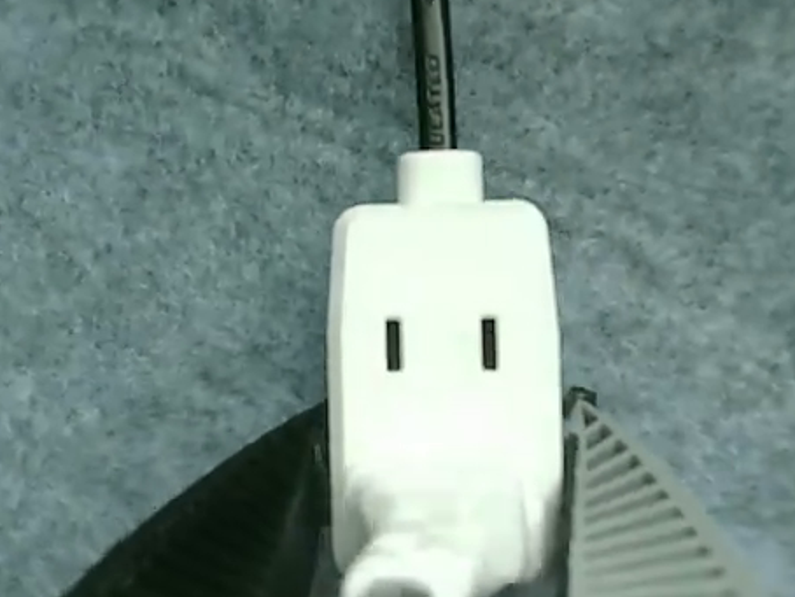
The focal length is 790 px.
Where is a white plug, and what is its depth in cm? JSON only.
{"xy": [445, 319], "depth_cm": 10.0}
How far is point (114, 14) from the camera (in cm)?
13.5
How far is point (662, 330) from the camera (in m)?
0.115
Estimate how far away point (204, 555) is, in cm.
9.4
